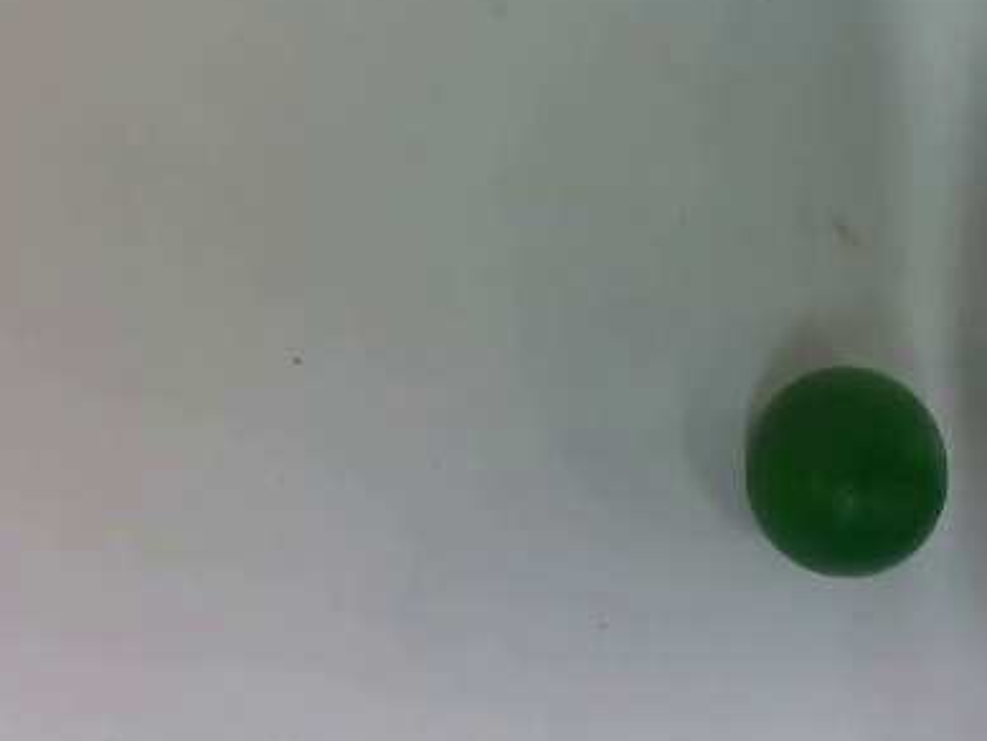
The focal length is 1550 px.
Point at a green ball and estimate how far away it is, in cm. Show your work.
Position in the image: (843, 465)
Edges: (846, 366), (846, 577)
Apparent size = 577 - 366 = 211 px
Actual size ≈ 4.5 cm
Distance = focal length * actual size / apparent size = 1550 * 4.5 / 211 = 33.1 cm
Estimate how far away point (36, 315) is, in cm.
28.7
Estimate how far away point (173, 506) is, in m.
0.293
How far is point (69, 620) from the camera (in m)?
0.283
